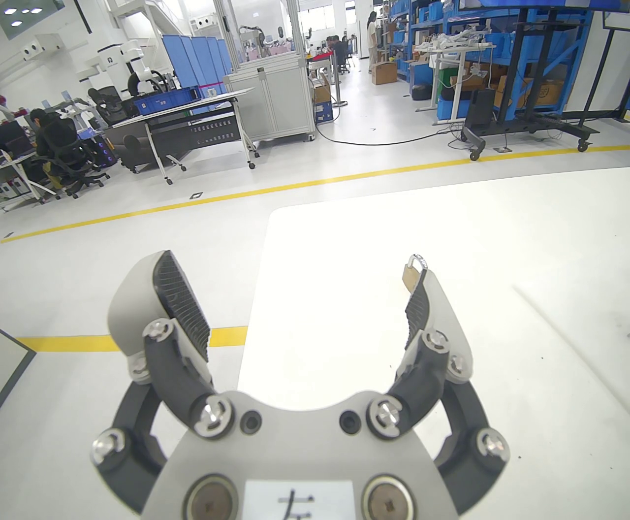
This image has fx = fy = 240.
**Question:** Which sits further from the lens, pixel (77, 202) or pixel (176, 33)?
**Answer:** Pixel (176, 33) is further.

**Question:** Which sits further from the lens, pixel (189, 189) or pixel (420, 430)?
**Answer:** Pixel (189, 189) is further.

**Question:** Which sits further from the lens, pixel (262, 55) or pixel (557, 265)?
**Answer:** Pixel (262, 55) is further.

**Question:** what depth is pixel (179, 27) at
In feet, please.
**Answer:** About 13.9 feet from the camera.

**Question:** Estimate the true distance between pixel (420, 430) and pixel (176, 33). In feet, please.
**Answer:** Just about 21.6 feet.

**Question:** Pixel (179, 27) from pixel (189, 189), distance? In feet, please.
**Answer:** It comes to 13.7 feet.

